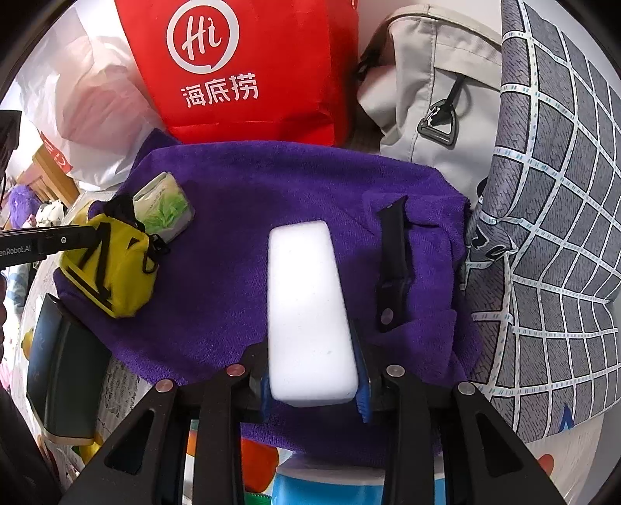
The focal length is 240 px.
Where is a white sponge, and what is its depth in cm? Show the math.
Location: (306, 303)
Edges: (267, 320), (345, 309)
Size in the image = √((345 − 267)² + (320 − 309)²) = 79 px
Real size ≈ 3.1 cm
Depth = focal length × real size / size in the image = 240 × 3.1 / 79 = 9.4 cm
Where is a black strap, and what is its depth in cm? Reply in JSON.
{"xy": [392, 272], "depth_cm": 15.3}
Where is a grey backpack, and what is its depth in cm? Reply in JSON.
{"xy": [427, 97], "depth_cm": 14.4}
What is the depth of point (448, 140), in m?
0.15
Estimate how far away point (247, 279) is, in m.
0.17
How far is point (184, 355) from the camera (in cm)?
14.2
